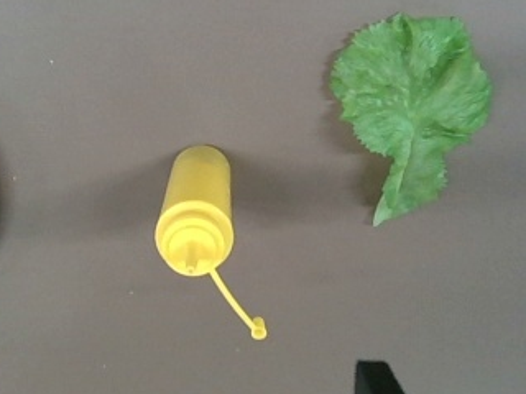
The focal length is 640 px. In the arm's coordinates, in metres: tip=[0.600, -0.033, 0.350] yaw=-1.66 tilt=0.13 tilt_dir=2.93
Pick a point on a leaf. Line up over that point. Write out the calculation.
Leaf: at (411, 84)
Where the gripper would land: (205, 110)
Gap right in the picture ≈ 0.158 m
Gap up in the picture ≈ 0.021 m
Picture right, in the arm's axes = (cos(yaw), sin(yaw)) = (cos(-1.66), sin(-1.66)) = (-0.089, -0.996)
Picture up, in the arm's axes = (-sin(yaw), cos(yaw)) = (0.996, -0.089)
Move = gap right × picture right + gap up × picture up = 0.158 × (-0.089, -0.996) + 0.021 × (0.996, -0.089) = (0.007, -0.159) m
New position = tip + move = (0.600, -0.033) + (0.007, -0.159) = (0.607, -0.192) m
Length of the move = √(0.007² + (-0.159)²) = 0.159 m
Lined up already (within 0.02 m)? 0.159 ≥ 0.02, so no
